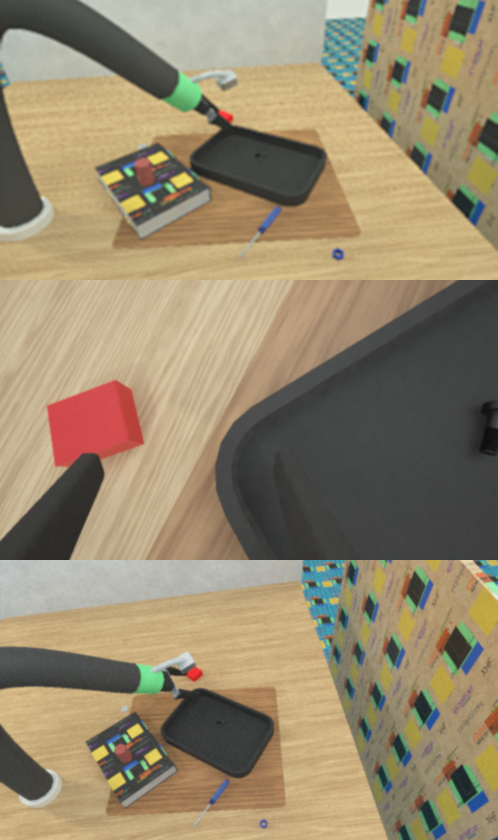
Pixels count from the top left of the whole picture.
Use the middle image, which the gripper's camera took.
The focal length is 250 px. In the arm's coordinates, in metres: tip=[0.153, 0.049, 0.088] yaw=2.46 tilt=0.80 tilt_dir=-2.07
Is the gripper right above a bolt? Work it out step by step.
Bolt: pixel (495, 424)
Spot straight below the gripper: (208, 465)
Offset right in the image: about 0.135 m
Offset up in the image: about 0.016 m
Image right, in the arm's axes = (cos(yaw), sin(yaw)) = (cos(2.46), sin(2.46)) = (-0.777, 0.630)
Image up, in the arm's axes = (-sin(yaw), cos(yaw)) = (-0.630, -0.777)
Move = offset right * image right + offset up * image up = 0.135 * (-0.777, 0.630) + 0.016 * (-0.630, -0.777) = (-0.115, 0.073) m
New position = tip + move = (0.153, 0.049) + (-0.115, 0.073) = (0.038, 0.122) m
Distance to move = sqrt((-0.115)^2 + 0.073^2) = 0.136 m
Lined up (within 0.02 m)? 0.136 >= 0.02, so no
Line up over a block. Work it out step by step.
Block: pixel (94, 423)
Spot straight below the gripper: (208, 465)
Offset right in the image: about -0.059 m
Offset up in the image: about 0.024 m
Image right, in the arm's axes = (cos(yaw), sin(yaw)) = (cos(2.46), sin(2.46)) = (-0.777, 0.630)
Image up, in the arm's axes = (-sin(yaw), cos(yaw)) = (-0.630, -0.777)
Move = offset right * image right + offset up * image up = -0.059 * (-0.777, 0.630) + 0.024 * (-0.630, -0.777) = (0.031, -0.056) m
New position = tip + move = (0.153, 0.049) + (0.031, -0.056) = (0.184, -0.007) m
Distance to move = sqrt(0.031^2 + (-0.056)^2) = 0.064 m
Lined up before the move (within 0.02 m)? 0.064 >= 0.02, so no
